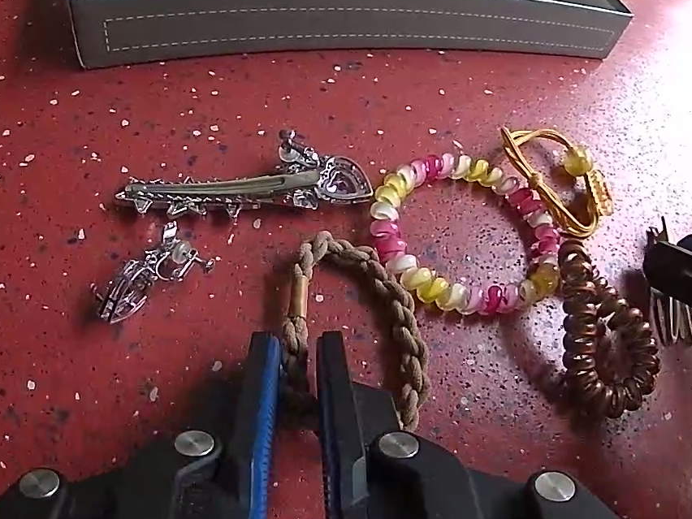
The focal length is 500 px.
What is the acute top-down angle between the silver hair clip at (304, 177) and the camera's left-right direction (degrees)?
15
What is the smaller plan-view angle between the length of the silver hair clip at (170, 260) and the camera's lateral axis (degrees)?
40
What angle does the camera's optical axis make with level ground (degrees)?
59
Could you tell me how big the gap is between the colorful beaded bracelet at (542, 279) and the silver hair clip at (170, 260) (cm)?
5
